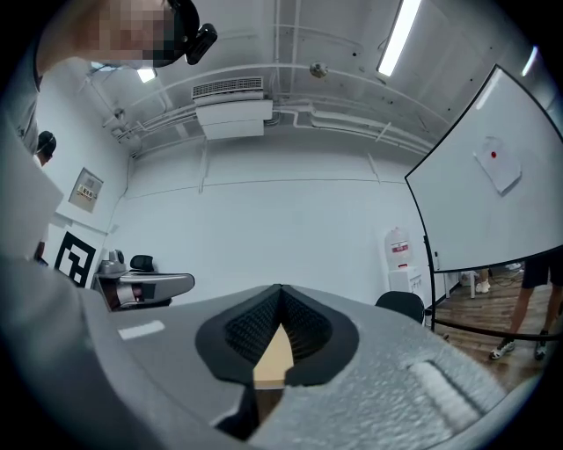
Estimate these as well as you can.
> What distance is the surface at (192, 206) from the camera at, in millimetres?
The camera is 1412 millimetres from the surface at (192, 206).
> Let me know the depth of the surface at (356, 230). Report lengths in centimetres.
Roughly 139.1 centimetres.
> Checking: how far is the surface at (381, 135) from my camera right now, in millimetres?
It's roughly 1414 millimetres from the lens.
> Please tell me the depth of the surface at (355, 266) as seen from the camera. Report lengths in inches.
I'd estimate 50.0 inches.
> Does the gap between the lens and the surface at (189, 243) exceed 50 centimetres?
yep
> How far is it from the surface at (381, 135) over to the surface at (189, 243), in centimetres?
Around 282.3 centimetres, point to point.
